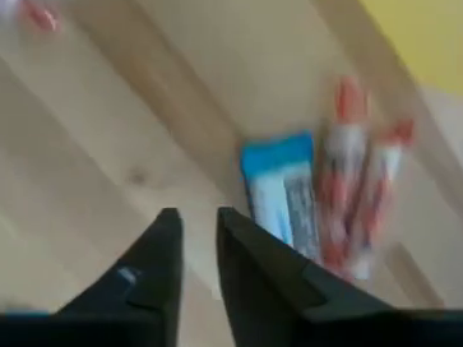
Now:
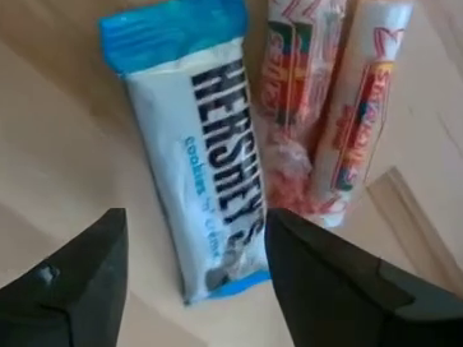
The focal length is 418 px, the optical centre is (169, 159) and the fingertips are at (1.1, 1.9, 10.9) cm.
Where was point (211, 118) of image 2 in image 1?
[293, 203]
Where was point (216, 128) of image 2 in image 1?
[295, 210]
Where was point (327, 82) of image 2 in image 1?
[356, 187]
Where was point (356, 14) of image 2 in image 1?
[371, 153]
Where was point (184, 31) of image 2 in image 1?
[281, 156]
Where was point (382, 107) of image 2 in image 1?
[388, 203]
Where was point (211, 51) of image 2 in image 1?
[294, 168]
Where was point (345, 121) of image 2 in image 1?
[367, 209]
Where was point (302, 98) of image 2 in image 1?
[342, 197]
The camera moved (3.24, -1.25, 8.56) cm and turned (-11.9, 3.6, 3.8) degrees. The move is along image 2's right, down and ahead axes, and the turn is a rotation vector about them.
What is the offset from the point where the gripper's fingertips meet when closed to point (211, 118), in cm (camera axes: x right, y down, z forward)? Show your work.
In image 1: (293, 203)
Lens distortion: small
Without the rotation = (293, 203) rotated by (11.9, -3.6, -3.8) degrees = (265, 109)
Disparity in x = 265 − 211 = 54 px
Pixels from centre = 265 − 169 = 96 px
Depth = (focal length × move right − pixels from centre × move ahead) / disparity = (418 × 3.24 − 96 × 8.56) / 54 = (1354.32 − 821.76) / 54 = 532.56 / 54 = 9.9 cm
Right of the camera = (x − centre x) × depth / focal length = (211 − 169) × 9.9 / 418 = 1.0 cm
Down from the camera = (y − centre y) × depth / focal length = (118 − 159) × 9.9 / 418 = -1.0 cm
Offset = (right, down, depth) − fingertips = (1.0, -1.0, 9.9) − (1.1, 1.9, 10.9) = (-0.1, -2.9, -1.0) cm
Between the fingers? no
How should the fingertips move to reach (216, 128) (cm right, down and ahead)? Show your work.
In image 1: (295, 210)
Lens distortion: small
Without the rotation = (295, 210) rotated by (11.9, -3.6, -3.8) degrees = (267, 115)
Disparity in x = 267 − 216 = 51 px
Pixels from centre = 267 − 169 = 98 px
Depth = (focal length × move right − pixels from centre × move ahead) / disparity = (418 × 3.24 − 98 × 8.56) / 51 = (1354.32 − 838.88) / 51 = 515.44 / 51 = 10.1 cm
Right of the camera = (x − centre x) × depth / focal length = (216 − 169) × 10.1 / 418 = 1.1 cm
Down from the camera = (y − centre y) × depth / focal length = (128 − 159) × 10.1 / 418 = -0.7 cm
Offset = (right, down, depth) − fingertips = (1.1, -0.7, 10.1) − (1.1, 1.9, 10.9) = (0.0, -2.6, -0.8) cm
Between the fingers? no
